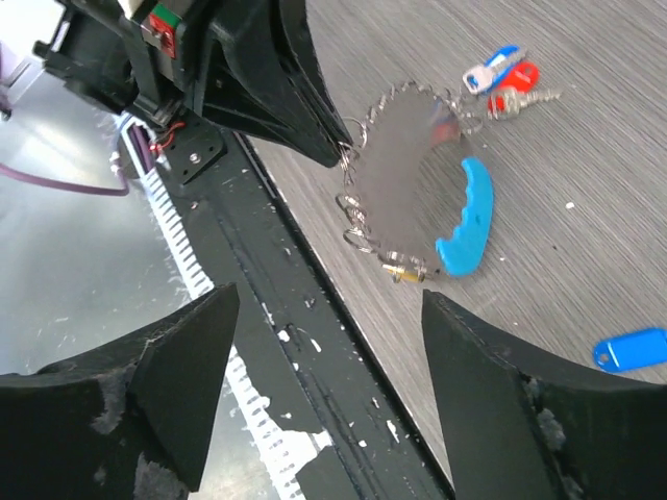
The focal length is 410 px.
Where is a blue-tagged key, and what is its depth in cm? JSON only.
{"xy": [638, 349], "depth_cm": 26.7}
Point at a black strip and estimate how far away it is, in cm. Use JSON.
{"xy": [352, 400], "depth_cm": 33.9}
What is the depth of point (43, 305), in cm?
51.4
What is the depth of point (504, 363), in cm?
8.0
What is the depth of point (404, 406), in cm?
33.0
